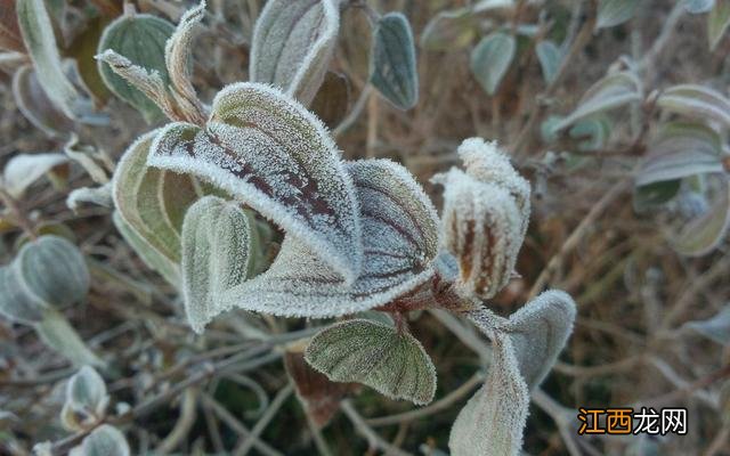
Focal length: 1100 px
What's the distance to the silver-green leaf @ <374, 359> from the camera position?
It's about 276mm away.
Guess how far the fuzzy flower bud @ <484, 217> is from the lens.
Its depth is about 211mm.
What's the camera's distance to the point at <400, 201>?
That's 253mm.
From this vantage point, how far off is the point at <335, 197>?
The camera is 245mm from the point at <335, 197>.
